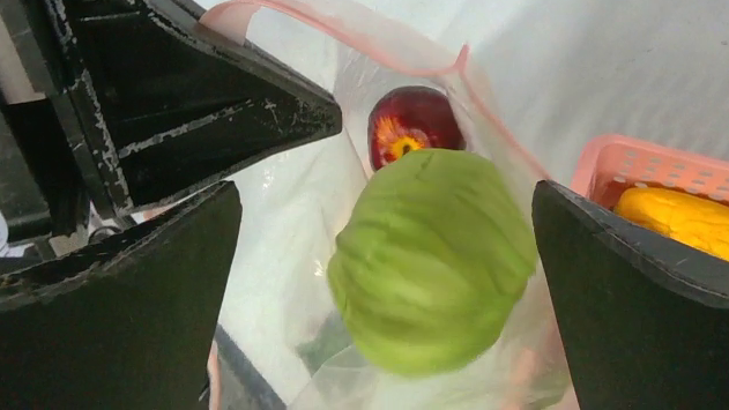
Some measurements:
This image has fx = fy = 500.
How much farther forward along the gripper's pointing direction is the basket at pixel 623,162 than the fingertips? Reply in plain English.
The basket at pixel 623,162 is 4.6 inches ahead.
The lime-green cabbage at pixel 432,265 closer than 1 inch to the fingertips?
nope
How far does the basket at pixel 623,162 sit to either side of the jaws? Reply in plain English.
6.3 inches right, roughly.
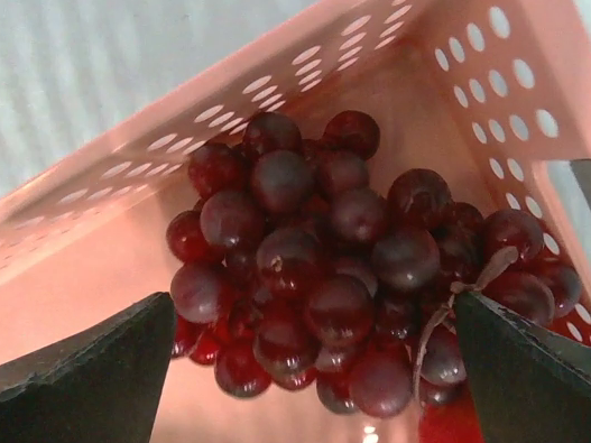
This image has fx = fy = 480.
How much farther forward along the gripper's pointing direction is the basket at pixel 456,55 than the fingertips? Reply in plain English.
The basket at pixel 456,55 is 2.8 inches ahead.
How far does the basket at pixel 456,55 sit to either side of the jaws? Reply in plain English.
1.9 inches right, roughly.
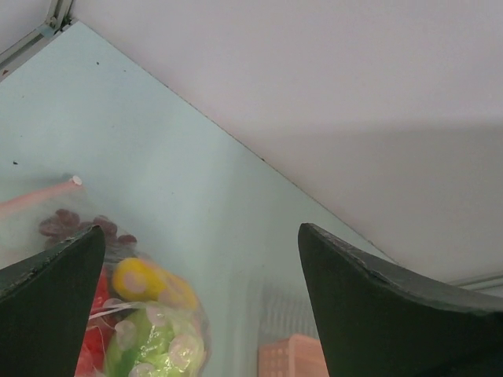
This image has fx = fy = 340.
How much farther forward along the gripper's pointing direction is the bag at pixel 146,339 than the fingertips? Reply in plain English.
The bag at pixel 146,339 is 0.3 inches ahead.
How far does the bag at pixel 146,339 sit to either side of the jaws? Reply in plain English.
1.9 inches left, roughly.
